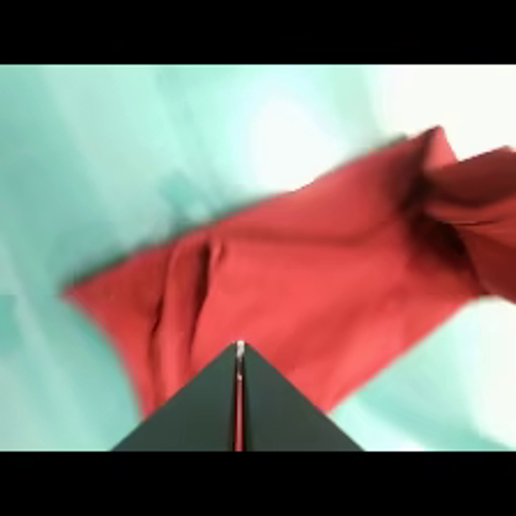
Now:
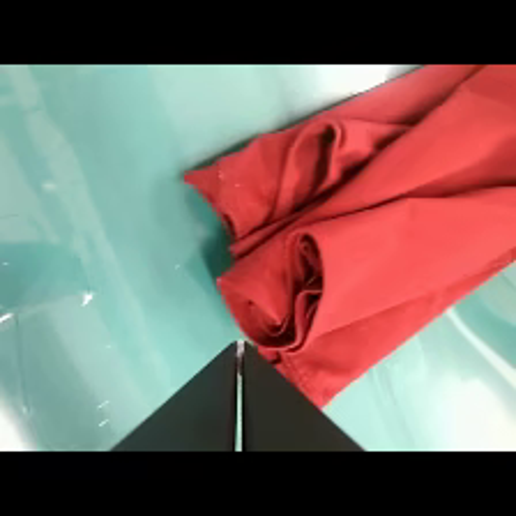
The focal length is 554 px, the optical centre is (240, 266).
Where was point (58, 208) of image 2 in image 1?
out of view
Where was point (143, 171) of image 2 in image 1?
[25, 270]
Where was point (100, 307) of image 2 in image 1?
out of view
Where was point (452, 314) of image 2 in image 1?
[354, 396]
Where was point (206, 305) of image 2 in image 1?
[94, 404]
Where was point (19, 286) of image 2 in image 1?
out of view
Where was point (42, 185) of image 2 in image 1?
out of view
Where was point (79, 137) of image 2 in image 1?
out of view
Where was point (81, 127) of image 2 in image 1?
out of view
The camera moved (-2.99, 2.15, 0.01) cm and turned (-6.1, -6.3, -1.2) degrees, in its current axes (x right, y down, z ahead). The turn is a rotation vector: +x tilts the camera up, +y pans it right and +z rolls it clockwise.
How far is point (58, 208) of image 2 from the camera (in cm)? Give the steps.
In image 1: out of view, so can't triangulate
Depth by eye ~ 30.3 cm
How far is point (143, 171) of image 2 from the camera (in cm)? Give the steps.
In image 1: (25, 270)
Lens distortion: small
Without the rotation = (25, 270) rotated by (6.1, 6.3, 1.2) degrees = (92, 208)
Shift in x = 92 - 143 = -51 px
Pixels from centre = 92 - 240 = -148 px
Depth = (focal length * move right - pixels from centre * move ahead) / shift = (554 * (-2.99) - (-148) * 0.01) / (-51) = (-1656.46 - (-1.48)) / (-51) = -1654.98 / (-51) = 32.5 cm
